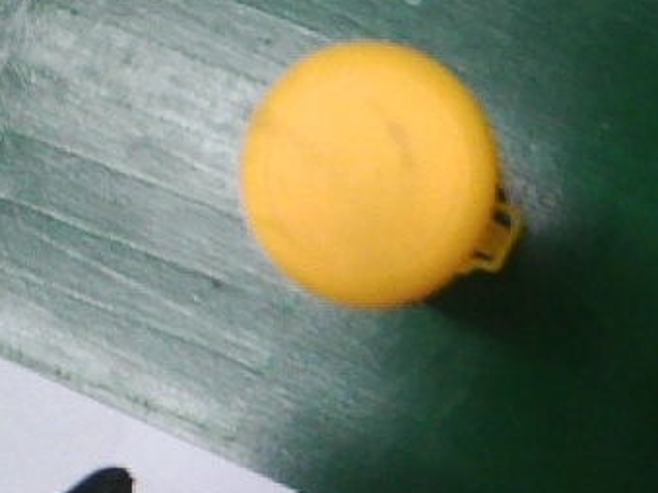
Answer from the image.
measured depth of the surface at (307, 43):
21.4 centimetres
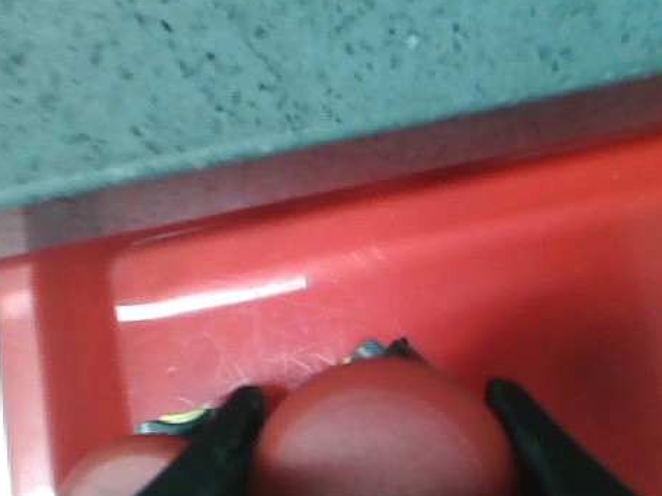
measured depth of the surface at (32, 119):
14.8 centimetres
